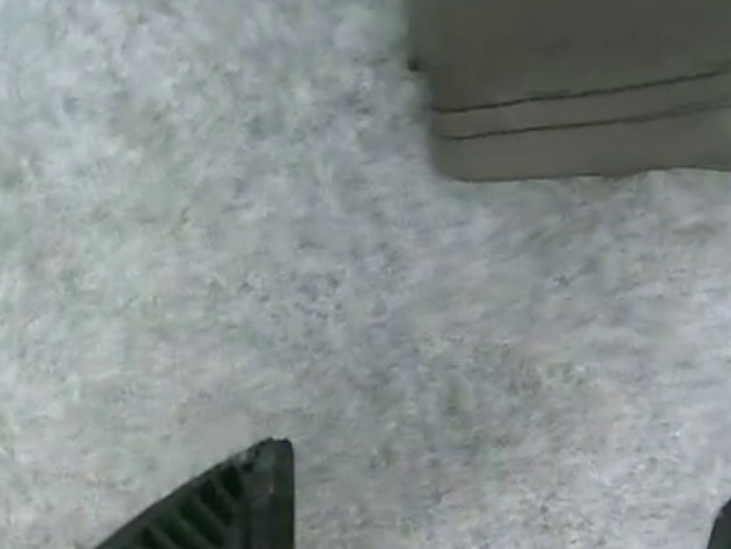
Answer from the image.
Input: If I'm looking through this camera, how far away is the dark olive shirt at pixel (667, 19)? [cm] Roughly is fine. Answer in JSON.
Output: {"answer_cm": 18}
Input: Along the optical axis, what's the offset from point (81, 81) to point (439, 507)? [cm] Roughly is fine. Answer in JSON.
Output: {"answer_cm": 3}
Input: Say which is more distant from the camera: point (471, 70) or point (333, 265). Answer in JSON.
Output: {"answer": "point (333, 265)"}
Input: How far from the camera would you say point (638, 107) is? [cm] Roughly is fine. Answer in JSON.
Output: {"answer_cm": 19}
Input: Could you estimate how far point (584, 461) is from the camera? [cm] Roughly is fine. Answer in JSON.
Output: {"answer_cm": 24}
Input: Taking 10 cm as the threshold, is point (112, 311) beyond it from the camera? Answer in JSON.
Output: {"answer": true}
